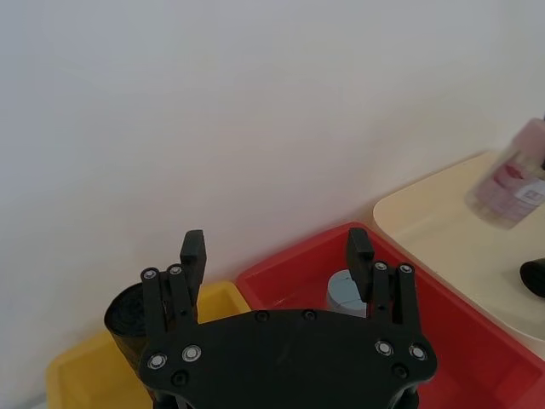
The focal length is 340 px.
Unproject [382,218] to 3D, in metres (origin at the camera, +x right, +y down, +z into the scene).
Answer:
(0.158, 0.018, 0.476)

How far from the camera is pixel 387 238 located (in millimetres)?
410

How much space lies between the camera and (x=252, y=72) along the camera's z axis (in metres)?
0.291

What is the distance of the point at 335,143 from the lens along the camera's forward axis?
385mm

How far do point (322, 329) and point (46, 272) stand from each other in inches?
10.34

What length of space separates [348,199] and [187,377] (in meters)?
0.377

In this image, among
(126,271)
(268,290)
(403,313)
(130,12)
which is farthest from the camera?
(268,290)

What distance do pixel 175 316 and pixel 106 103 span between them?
0.590 ft

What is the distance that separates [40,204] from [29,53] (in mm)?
105

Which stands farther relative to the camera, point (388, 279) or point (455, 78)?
point (455, 78)

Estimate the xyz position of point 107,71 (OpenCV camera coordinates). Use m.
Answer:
(-0.115, -0.095, 0.233)

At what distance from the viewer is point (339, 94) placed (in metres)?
0.354

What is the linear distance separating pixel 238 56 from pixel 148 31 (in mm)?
74

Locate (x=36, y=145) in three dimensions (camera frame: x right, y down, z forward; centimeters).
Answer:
(-16.2, -4.2, 22.9)

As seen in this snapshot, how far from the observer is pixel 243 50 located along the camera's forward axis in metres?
0.277

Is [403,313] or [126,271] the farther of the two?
[126,271]

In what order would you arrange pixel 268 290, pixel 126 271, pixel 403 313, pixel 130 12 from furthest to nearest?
pixel 268 290
pixel 126 271
pixel 130 12
pixel 403 313

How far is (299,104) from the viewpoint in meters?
0.333

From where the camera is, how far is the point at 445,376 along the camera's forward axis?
349 millimetres

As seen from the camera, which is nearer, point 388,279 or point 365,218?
point 388,279

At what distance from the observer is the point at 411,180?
1.654 ft

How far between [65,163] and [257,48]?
177 millimetres

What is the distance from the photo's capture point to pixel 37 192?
9.57 inches
